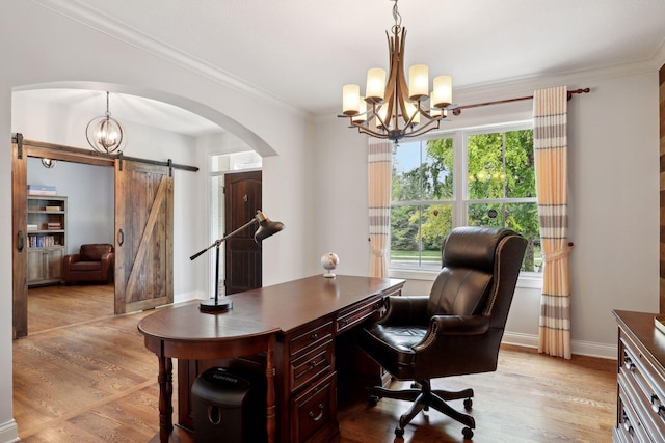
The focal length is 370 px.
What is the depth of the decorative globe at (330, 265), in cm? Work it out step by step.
Endpoints: (330, 252), (330, 278)
Physical size ≈ 21.9 cm
Size in the image = 278 − 252 = 26 px
Depth = focal length × physical size ÷ size in the image = 370 × 21.9 ÷ 26 = 311.7 cm
